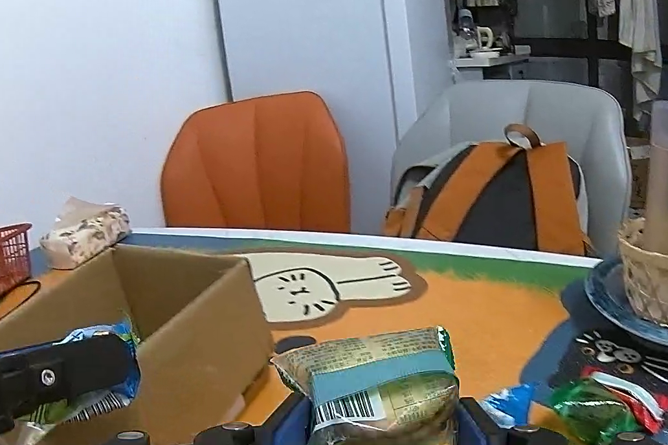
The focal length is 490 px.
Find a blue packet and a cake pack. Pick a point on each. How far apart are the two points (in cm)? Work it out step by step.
Blue packet: pixel (509, 400), depth: about 27.5 cm
Cake pack: pixel (380, 387), depth: about 13.6 cm
Gap across the image: about 8.6 cm
Depth gap = 27.5 - 13.6 = 13.9 cm
Distance = sqrt(gap across the image^2 + depth gap^2) = sqrt(8.6^2 + 13.9^2) = 16.3 cm
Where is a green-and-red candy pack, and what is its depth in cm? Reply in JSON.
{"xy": [603, 403], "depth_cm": 26.0}
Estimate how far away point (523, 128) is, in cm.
74.8
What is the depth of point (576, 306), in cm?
41.9
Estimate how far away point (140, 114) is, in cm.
101.7
